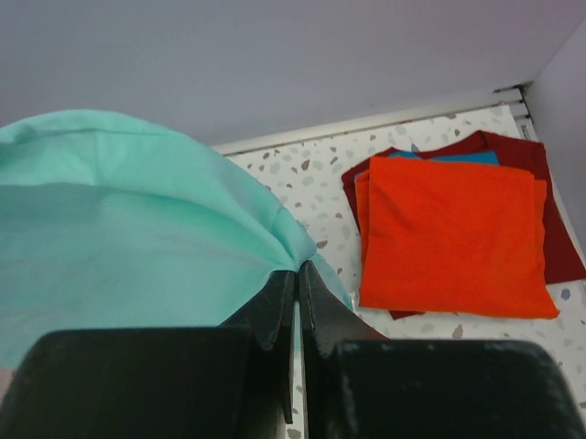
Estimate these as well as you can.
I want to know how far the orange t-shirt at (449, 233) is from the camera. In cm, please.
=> 45.0 cm or so.
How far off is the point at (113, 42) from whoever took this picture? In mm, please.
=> Looks like 398 mm.
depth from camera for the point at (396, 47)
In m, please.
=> The point at (396, 47) sits about 0.473 m away.
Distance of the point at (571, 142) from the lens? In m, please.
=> Somewhere near 0.535 m.
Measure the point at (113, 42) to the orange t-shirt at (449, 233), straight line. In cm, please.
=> Just about 45.3 cm.
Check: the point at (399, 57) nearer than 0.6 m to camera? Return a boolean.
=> True
